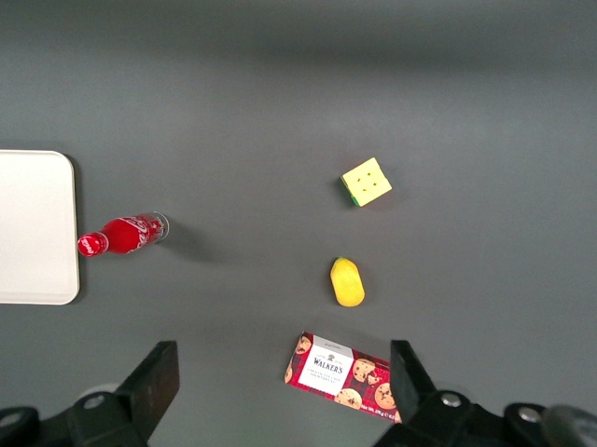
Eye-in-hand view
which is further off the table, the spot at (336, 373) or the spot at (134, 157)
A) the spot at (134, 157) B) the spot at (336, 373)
B) the spot at (336, 373)
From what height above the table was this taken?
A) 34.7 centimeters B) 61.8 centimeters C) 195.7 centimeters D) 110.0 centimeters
B) 61.8 centimeters
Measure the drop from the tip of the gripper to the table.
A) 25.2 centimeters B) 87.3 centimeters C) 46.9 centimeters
C) 46.9 centimeters
